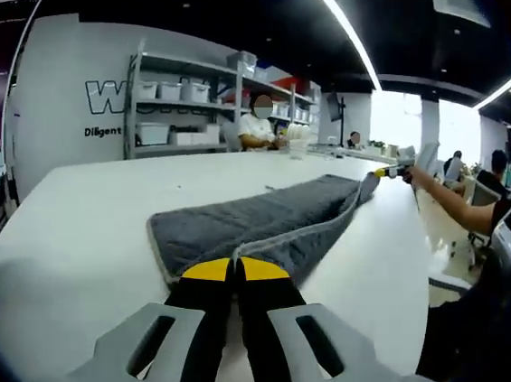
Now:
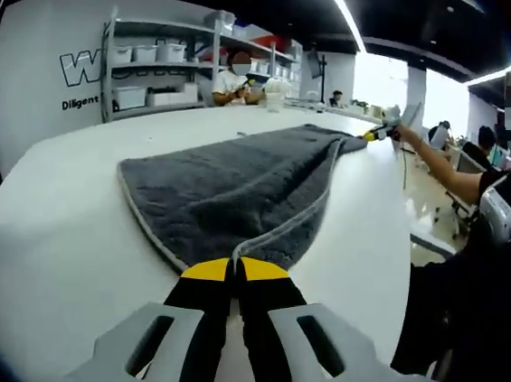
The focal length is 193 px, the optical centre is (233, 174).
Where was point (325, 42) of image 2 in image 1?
[342, 83]
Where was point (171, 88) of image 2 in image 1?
[193, 127]
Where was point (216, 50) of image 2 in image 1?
[238, 92]
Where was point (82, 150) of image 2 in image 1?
[106, 188]
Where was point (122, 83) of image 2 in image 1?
[146, 118]
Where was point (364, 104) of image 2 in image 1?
[381, 144]
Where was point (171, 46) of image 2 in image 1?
[195, 86]
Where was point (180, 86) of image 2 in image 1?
[202, 126]
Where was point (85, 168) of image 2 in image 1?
[111, 211]
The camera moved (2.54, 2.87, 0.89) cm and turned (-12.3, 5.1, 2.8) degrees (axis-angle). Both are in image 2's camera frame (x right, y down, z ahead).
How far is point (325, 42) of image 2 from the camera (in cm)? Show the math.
Same point in image 1: (342, 83)
Lens distortion: too large to triangulate
Estimated depth ~ 440.3 cm
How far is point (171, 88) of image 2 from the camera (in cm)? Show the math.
Same point in image 1: (193, 127)
Lens distortion: too large to triangulate
Estimated depth ~ 270.5 cm
